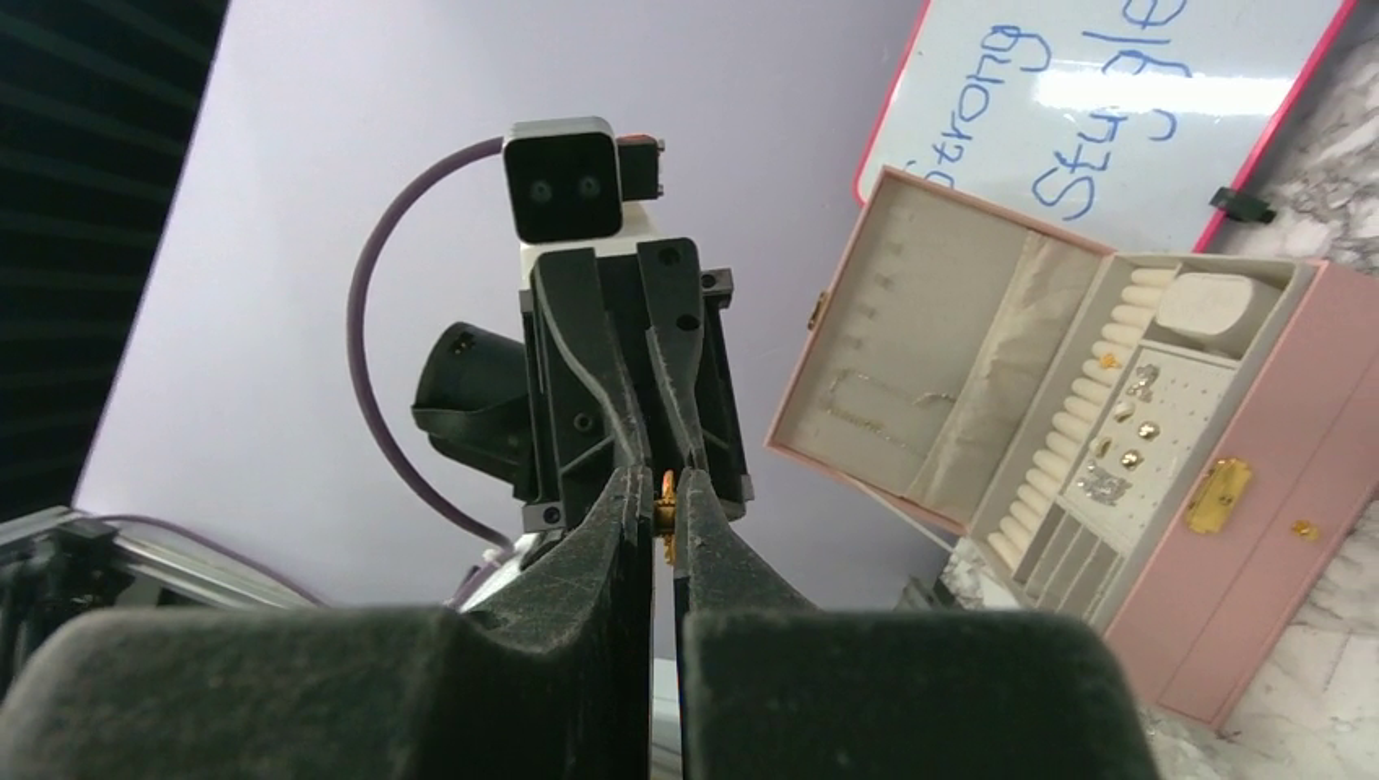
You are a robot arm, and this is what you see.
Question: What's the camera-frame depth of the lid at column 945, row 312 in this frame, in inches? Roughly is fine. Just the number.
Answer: 21

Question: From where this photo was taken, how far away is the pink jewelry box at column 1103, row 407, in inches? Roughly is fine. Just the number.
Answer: 17

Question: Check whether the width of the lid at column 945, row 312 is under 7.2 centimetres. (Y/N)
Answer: N.

